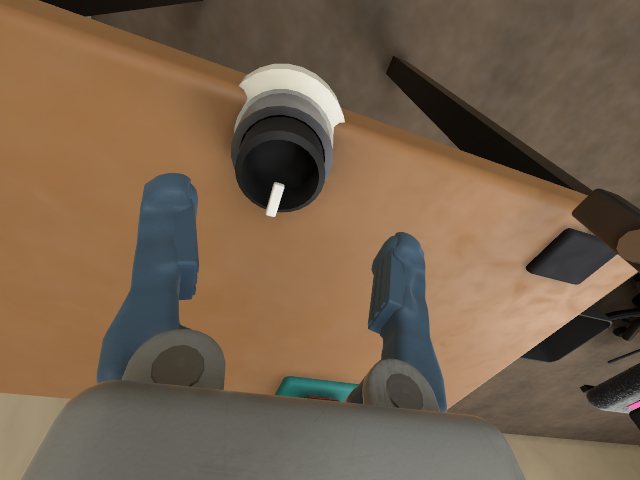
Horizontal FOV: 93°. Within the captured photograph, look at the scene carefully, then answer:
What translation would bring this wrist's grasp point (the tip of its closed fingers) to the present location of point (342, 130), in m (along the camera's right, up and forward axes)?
(0.023, 0.056, 0.050)

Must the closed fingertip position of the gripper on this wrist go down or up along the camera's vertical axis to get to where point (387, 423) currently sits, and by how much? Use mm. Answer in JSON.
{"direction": "down", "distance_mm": 35}

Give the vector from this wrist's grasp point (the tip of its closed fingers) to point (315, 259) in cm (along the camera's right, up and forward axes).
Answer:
(0.7, -2.0, 11.1)

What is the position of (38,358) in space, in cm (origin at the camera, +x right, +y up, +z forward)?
(-27.6, -11.6, 30.0)

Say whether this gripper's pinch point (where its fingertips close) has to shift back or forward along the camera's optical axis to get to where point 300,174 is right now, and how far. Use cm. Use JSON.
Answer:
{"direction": "forward", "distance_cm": 4.1}

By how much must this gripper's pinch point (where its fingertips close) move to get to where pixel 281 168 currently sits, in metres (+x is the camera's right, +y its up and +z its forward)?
(-0.010, 0.032, 0.038)

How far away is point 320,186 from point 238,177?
39 mm

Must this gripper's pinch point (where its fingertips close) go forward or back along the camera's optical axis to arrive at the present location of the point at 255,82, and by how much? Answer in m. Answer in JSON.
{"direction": "forward", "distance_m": 0.035}

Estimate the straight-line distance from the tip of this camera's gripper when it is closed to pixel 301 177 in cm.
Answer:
5.0

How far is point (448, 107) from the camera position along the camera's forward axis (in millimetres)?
512

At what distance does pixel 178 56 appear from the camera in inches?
6.36

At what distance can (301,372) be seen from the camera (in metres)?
0.342

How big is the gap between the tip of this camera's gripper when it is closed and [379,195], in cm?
9.4

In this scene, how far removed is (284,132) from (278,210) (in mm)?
39

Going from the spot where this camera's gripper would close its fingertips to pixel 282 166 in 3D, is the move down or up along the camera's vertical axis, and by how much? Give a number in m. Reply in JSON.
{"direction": "up", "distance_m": 0.033}

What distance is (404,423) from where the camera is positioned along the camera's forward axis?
50 mm

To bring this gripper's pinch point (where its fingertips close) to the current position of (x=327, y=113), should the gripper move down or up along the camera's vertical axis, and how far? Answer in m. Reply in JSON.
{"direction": "up", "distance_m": 0.063}

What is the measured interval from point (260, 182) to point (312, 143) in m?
0.042

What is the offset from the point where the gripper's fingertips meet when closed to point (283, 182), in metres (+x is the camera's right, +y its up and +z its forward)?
(-0.010, 0.026, 0.043)

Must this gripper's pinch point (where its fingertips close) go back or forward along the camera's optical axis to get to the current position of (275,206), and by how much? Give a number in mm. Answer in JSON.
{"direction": "forward", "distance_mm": 22}
